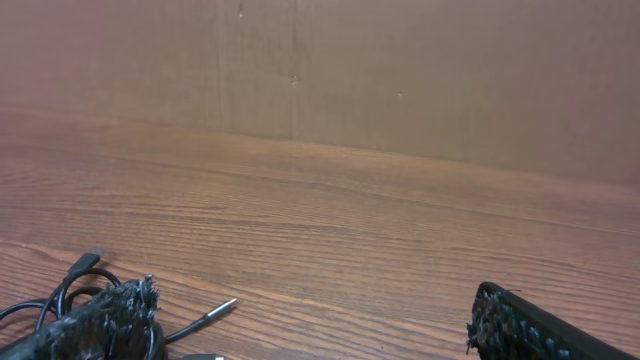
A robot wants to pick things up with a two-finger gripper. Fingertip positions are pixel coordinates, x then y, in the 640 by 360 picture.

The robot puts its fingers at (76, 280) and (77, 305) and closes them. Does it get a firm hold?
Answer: No

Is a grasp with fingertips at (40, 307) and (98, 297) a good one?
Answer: Yes

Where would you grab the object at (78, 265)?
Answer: [[52, 336], [103, 258]]

